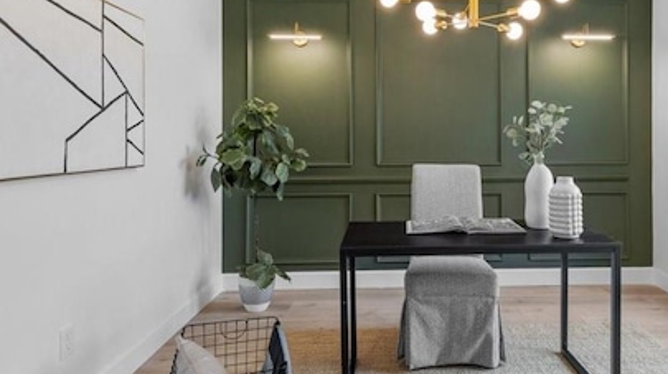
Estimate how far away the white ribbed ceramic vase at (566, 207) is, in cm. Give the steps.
Opposite edges: (565, 176), (566, 239)
Actual span ≈ 28.6 cm
Apparent span = √((566 − 565)² + (239 − 176)²) = 63 px
Focal length ≈ 590 px
Depth = focal length × actual span ÷ apparent span = 590 × 28.6 ÷ 63 = 267.8 cm
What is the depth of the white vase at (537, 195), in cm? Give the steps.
Opposite edges: (541, 161), (533, 228)
Actual span ≈ 33.1 cm
Apparent span = √((541 − 533)² + (228 − 161)²) = 67 px
Depth = focal length × actual span ÷ apparent span = 590 × 33.1 ÷ 67 = 291.5 cm
